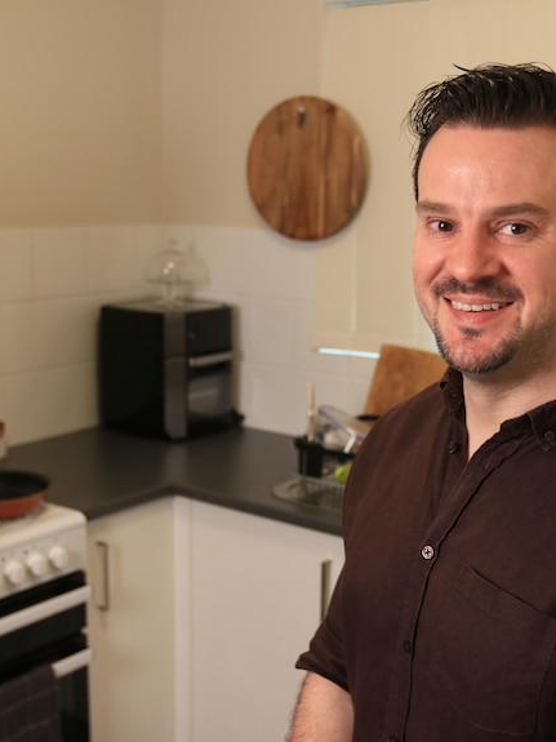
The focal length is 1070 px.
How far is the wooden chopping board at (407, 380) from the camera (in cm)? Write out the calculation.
Edge pixels: (397, 345), (377, 417)
Actual span ≈ 19.8 cm
Span in the image = sqrt((397 - 377)^2 + (417 - 345)^2) = 75 px
Depth = focal length * actual span / span in the image = 1070 * 19.8 / 75 = 282.5 cm
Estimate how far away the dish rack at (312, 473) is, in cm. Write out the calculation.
Edge pixels: (272, 488), (342, 505)
Actual span ≈ 17.5 cm
Span in the image = sqrt((342 - 272)^2 + (505 - 488)^2) = 72 px
Depth = focal length * actual span / span in the image = 1070 * 17.5 / 72 = 260.1 cm
